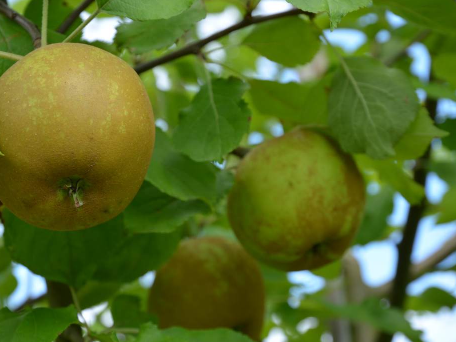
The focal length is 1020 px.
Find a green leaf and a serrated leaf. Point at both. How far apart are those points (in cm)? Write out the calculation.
Green leaf: at (86, 252), depth ≈ 50.4 cm
Serrated leaf: at (370, 107), depth ≈ 52.1 cm
Difference across the image ≈ 16.0 cm
Depth difference = 52.1 - 50.4 = 1.7 cm
Total distance = √(difference across the image² + depth difference²) = √(16.0² + 1.7²) = 16.1 cm
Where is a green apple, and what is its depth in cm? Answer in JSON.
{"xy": [69, 136], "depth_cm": 39.2}
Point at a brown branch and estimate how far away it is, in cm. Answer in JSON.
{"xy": [214, 37], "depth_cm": 52.0}
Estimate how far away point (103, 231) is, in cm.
50.4
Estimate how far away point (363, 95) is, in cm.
52.5
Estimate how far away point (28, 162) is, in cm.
39.7
